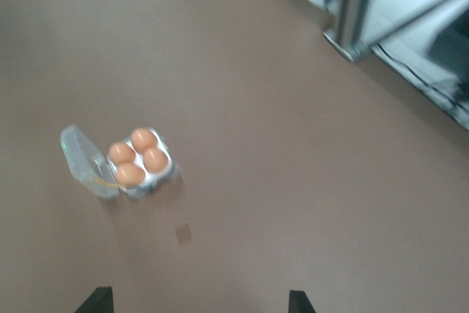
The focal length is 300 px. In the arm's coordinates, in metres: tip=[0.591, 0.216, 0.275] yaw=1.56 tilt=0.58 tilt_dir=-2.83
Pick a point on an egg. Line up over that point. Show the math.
Egg: pixel (142, 139)
Spot straight below the gripper: (256, 312)
Error right in the picture ≈ -0.167 m
Error up in the picture ≈ 0.270 m
Picture right, in the arm's axes = (cos(yaw), sin(yaw)) = (cos(1.56), sin(1.56)) = (0.011, 1.000)
Picture up, in the arm's axes = (-sin(yaw), cos(yaw)) = (-1.000, 0.011)
Move = error right × picture right + error up × picture up = -0.167 × (0.011, 1.000) + 0.270 × (-1.000, 0.011) = (-0.272, -0.164) m
Target = tip + move = (0.591, 0.216) + (-0.272, -0.164) = (0.319, 0.052) m
Distance to move = √((-0.272)² + (-0.164)²) = 0.318 m
Lined up before moving (within 0.02 m)? 0.318 ≥ 0.02, so no
